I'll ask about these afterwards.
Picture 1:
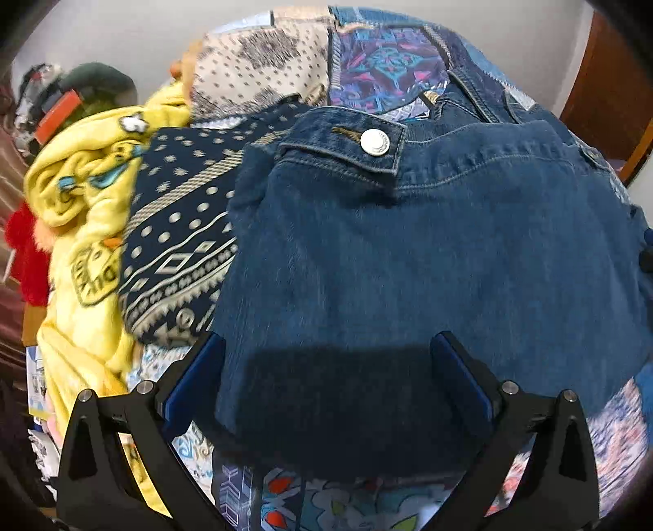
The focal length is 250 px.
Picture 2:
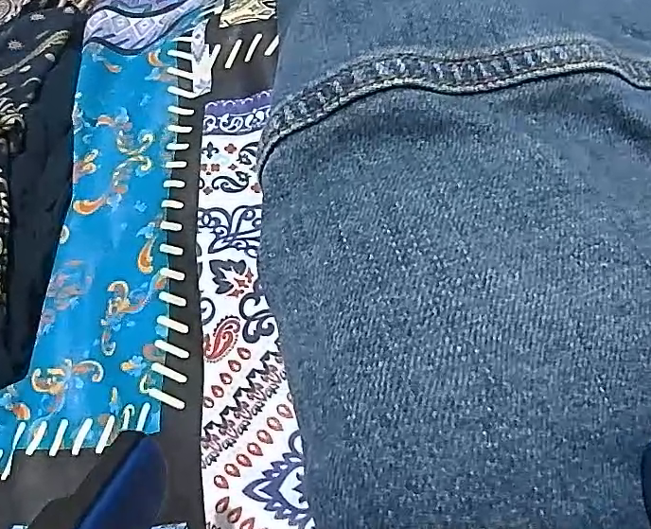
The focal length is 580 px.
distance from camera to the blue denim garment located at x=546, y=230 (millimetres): 121
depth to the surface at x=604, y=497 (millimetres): 93
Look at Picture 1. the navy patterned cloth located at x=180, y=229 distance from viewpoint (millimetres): 169
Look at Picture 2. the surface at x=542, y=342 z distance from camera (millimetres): 108
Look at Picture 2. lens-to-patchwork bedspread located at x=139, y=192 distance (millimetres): 243
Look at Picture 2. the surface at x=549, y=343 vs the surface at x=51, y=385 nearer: surface at x=549, y=343
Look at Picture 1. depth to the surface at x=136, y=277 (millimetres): 145
